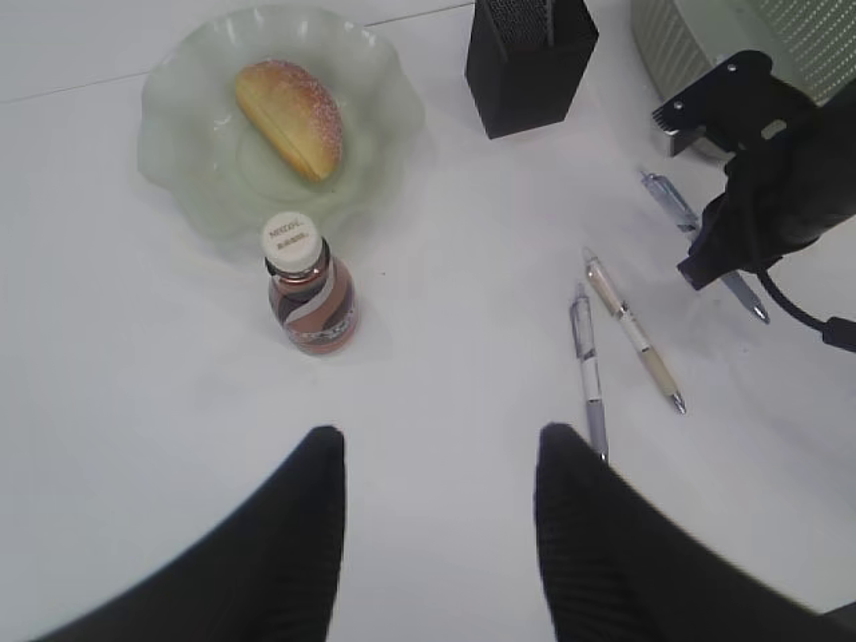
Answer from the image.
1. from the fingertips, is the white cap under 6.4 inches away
no
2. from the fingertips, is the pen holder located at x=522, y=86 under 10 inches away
no
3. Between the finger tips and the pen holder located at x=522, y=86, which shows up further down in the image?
the finger tips
